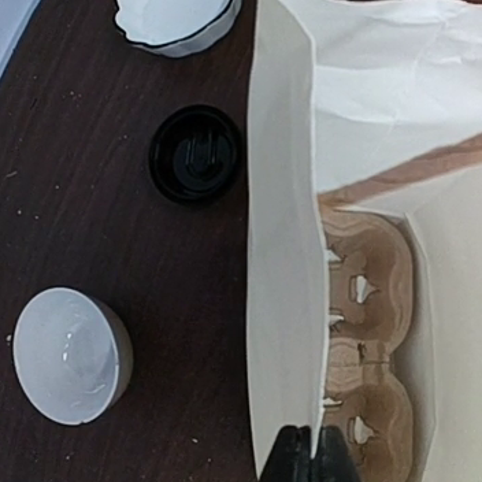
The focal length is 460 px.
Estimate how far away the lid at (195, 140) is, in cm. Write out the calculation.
Actual size ~ 8.7 cm
Opposite edges: (195, 106), (195, 203)
Size in the image = 203 - 106 = 97 px
Depth = focal length * actual size / size in the image = 460 * 8.7 / 97 = 41.3 cm
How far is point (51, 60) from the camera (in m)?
0.47
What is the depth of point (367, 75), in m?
0.16
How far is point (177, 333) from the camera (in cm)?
38.7
